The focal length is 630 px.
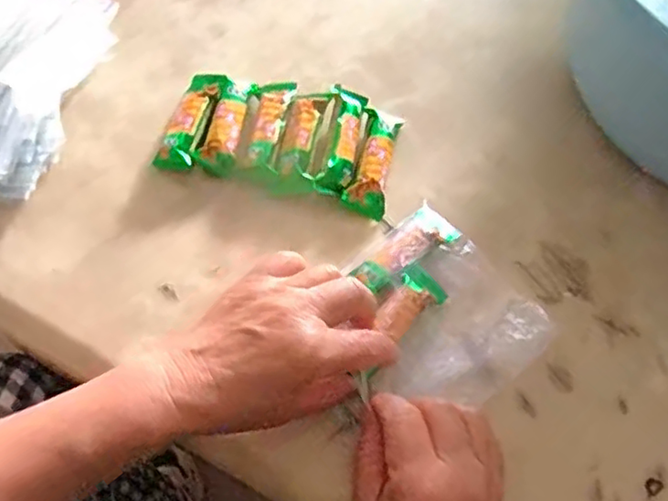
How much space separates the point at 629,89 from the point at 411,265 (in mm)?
220

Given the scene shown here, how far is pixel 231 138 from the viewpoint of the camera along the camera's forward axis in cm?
45.4

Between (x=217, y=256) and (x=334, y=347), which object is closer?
(x=334, y=347)

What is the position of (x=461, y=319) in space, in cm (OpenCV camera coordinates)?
(8.4, 4.5, 41.4)

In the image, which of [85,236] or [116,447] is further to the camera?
[85,236]

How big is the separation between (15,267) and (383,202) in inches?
10.33

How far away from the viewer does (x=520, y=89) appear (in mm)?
504

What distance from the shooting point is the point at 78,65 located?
1.544ft

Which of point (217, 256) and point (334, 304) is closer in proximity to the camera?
point (334, 304)

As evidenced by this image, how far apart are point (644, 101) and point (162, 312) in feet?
1.240

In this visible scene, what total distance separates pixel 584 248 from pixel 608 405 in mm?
107

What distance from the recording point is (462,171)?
1.540ft

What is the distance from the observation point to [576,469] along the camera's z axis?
37.9 cm

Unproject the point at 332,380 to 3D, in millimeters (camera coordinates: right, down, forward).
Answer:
(-1, 74, 354)

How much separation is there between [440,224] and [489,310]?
68 mm

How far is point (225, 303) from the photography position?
0.355 metres

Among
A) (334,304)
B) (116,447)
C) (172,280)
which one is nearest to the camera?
(116,447)

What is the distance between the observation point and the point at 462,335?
16.04 inches

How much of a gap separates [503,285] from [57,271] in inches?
12.08

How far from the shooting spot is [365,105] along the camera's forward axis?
480 millimetres

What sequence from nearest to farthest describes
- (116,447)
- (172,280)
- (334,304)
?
(116,447) < (334,304) < (172,280)

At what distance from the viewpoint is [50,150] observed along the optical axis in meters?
0.454

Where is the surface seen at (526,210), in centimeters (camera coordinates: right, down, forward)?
(13.8, -2.8, 45.2)
